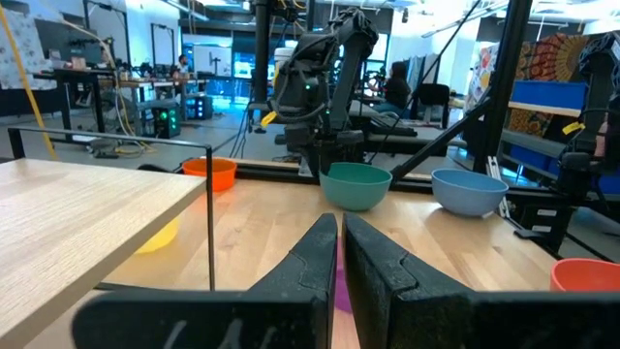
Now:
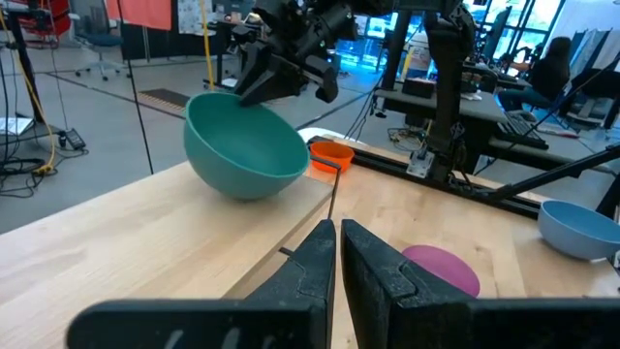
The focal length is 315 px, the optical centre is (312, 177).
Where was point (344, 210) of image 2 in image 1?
[236, 226]
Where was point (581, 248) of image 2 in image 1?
[475, 205]
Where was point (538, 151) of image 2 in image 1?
[409, 138]
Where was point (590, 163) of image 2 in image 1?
[457, 130]
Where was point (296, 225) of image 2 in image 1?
[144, 227]
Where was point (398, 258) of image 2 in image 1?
on the gripper
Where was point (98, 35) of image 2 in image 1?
out of view
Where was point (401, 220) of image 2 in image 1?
[305, 222]
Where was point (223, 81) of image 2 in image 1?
[74, 138]
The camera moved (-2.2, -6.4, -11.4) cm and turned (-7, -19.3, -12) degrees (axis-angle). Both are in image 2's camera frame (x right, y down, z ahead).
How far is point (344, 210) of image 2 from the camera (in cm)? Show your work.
In image 1: (236, 226)
Lens distortion: small
Without the rotation = (236, 226) rotated by (7, 19.3, 12) degrees = (339, 181)
Parallax in y = 181 - 210 = -29 px
Pixels from centre = 181 - 177 = 4 px
Depth = (focal length · move down - pixels from centre · move ahead) / parallax = (315 · (-6.4) - 4 · (-11.4)) / (-29) = (-2016 - (-45.6)) / (-29) = -1970.4 / (-29) = 67.9 cm
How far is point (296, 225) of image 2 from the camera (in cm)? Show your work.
In image 1: (144, 227)
Lens distortion: small
Without the rotation = (144, 227) rotated by (7, 19.3, 12) degrees = (261, 163)
Parallax in y = 163 - 225 = -62 px
Pixels from centre = 163 - 177 = -14 px
Depth = (focal length · move down - pixels from centre · move ahead) / parallax = (315 · (-6.4) - (-14) · (-11.4)) / (-62) = (-2016 - 159.6) / (-62) = -2175.6 / (-62) = 35.1 cm
